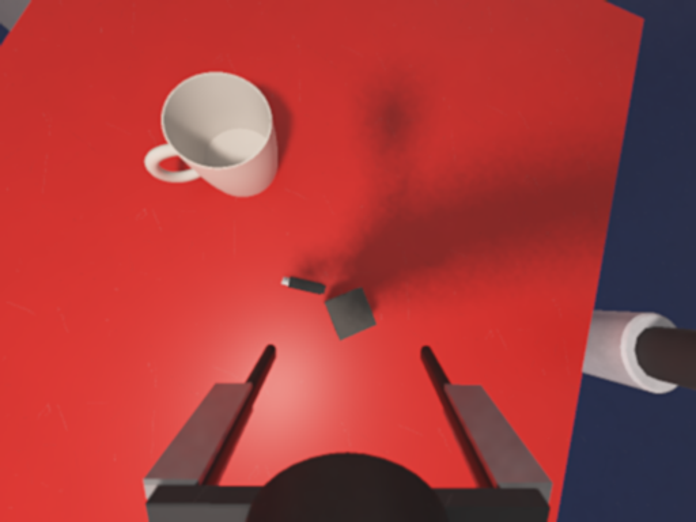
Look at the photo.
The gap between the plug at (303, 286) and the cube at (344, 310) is 0.7 cm.
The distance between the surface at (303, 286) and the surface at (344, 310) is 5.8 cm.
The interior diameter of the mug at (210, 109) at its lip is 8.6 cm.
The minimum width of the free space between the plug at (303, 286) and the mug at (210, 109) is 9.6 cm.
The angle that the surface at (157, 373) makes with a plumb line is 90 deg.
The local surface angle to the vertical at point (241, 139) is 90 deg.
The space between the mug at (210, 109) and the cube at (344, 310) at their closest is 13.6 cm.
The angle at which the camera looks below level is 80 deg.
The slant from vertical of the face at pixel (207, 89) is 1 deg.
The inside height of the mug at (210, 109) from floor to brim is 7.0 cm.
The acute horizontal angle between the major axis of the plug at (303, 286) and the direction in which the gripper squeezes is 12 deg.
